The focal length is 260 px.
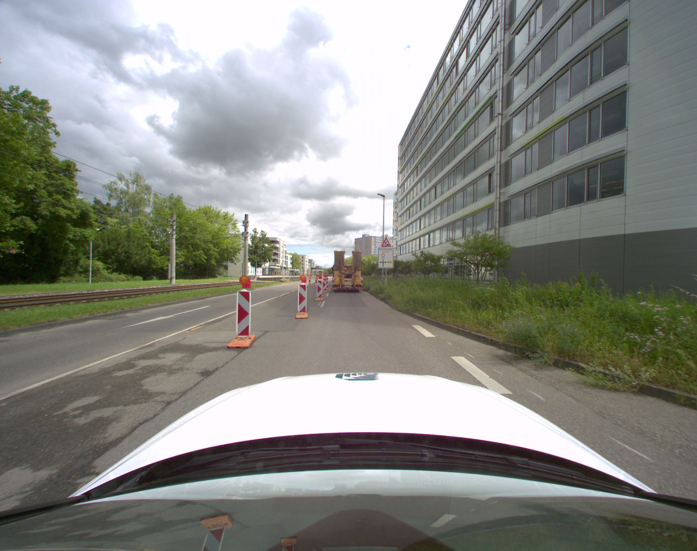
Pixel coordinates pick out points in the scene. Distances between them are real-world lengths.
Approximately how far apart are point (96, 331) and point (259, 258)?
67.5 meters

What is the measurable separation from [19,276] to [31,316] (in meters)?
31.8

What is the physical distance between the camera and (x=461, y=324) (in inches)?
270

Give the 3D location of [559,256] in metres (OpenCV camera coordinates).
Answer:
(13.01, -1.07, 16.46)

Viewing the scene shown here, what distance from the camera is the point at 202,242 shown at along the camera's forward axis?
52921mm

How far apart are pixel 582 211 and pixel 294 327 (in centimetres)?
1754

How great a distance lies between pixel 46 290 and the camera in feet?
57.4

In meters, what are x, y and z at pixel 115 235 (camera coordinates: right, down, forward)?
(-34.83, -5.49, 38.12)

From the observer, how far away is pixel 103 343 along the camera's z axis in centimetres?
580

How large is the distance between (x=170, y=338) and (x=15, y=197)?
87.5 ft

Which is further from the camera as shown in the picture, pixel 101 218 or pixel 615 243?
pixel 101 218

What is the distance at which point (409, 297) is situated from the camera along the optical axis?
10.8m

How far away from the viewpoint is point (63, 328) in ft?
23.9

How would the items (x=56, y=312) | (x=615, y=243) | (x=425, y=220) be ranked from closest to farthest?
(x=56, y=312), (x=615, y=243), (x=425, y=220)

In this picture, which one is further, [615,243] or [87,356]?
[615,243]

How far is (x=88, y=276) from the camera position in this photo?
32660 mm

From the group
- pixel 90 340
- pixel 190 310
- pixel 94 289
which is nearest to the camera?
pixel 90 340

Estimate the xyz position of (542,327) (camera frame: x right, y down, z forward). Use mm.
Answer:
(3401, 939, 4682)

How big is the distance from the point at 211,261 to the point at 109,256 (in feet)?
63.3

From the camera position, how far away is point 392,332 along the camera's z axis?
682 centimetres

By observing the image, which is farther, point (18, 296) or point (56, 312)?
point (18, 296)

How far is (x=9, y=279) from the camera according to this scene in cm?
2559

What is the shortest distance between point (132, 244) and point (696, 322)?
52.5 m
